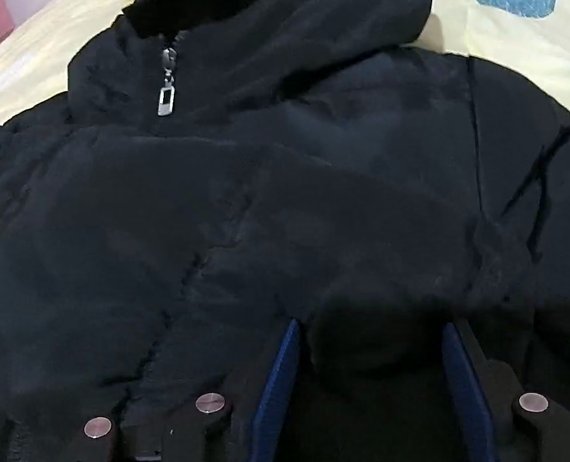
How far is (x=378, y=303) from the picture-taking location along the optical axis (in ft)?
0.354

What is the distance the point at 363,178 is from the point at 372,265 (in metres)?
0.037

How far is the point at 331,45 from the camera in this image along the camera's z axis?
0.182m

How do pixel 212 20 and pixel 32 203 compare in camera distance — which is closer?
pixel 32 203

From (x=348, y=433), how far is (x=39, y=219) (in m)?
0.174

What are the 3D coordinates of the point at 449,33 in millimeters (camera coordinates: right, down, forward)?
(128, -164, 272)

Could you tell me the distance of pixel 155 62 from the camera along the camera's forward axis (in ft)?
0.711

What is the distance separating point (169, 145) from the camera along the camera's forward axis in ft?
0.581

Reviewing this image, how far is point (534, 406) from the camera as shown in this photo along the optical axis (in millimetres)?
62

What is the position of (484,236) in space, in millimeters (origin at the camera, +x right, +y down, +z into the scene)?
(64, 2, 115)

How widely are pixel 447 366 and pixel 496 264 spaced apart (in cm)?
3.7

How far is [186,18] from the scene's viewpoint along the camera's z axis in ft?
0.712

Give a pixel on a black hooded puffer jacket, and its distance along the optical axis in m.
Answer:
[345,199], 0.133 m

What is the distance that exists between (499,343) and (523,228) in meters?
0.045

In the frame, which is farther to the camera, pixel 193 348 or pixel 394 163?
pixel 394 163

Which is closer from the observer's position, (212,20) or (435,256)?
(435,256)

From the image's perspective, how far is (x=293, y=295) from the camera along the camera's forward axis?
0.118m

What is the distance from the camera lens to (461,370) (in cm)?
8.4
